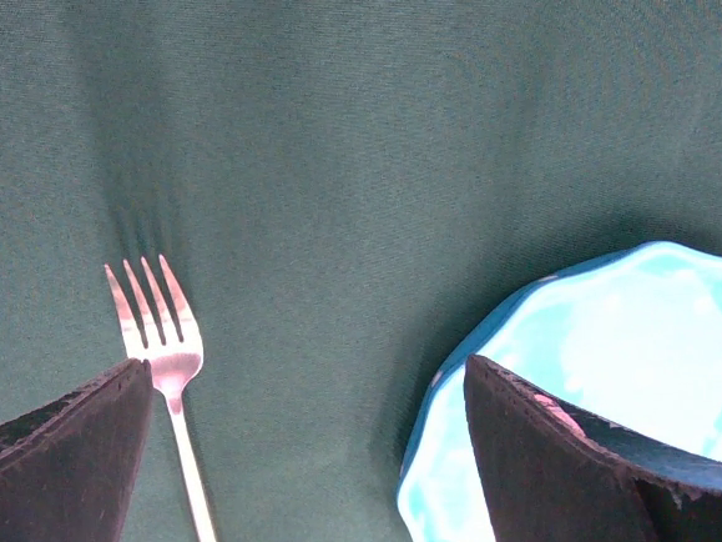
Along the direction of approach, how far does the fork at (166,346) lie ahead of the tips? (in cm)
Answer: Approx. 3.3 cm.
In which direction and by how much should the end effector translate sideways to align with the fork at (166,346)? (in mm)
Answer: It comes to 52 mm to the left.
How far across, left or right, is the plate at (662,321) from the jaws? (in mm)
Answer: Around 155 mm to the right.
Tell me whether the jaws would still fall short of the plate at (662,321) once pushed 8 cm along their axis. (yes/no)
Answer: no
